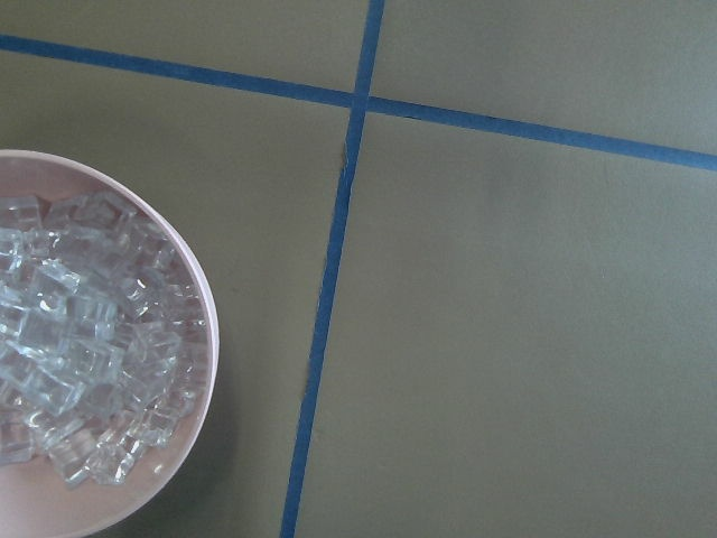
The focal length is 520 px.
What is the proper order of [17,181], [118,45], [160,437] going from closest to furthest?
[17,181] → [160,437] → [118,45]

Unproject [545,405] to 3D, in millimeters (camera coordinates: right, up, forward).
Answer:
(129, -96, 361)

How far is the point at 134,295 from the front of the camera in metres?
0.300

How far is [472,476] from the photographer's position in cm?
36.3

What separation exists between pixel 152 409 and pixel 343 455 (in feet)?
0.434

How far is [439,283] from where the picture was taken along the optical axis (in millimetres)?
356

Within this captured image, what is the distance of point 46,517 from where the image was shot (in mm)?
282

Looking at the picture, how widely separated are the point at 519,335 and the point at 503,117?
15.0cm

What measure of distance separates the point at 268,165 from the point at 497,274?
0.569 ft

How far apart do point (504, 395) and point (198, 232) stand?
23.9 centimetres

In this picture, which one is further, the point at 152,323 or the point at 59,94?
the point at 59,94

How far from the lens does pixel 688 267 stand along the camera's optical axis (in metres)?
0.357

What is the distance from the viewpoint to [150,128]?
349mm

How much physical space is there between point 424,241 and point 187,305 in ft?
0.521

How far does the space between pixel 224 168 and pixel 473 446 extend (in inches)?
10.13

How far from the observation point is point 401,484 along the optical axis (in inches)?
14.28

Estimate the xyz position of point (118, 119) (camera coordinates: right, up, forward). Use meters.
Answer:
(-0.163, 0.100, 0.349)

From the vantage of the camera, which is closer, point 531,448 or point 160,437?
point 160,437

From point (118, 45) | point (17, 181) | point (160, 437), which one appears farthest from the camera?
point (118, 45)

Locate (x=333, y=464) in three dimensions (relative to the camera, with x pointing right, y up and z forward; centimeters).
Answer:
(-1.9, -13.8, 36.2)

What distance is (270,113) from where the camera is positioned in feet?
1.147

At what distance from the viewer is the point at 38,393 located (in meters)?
0.302
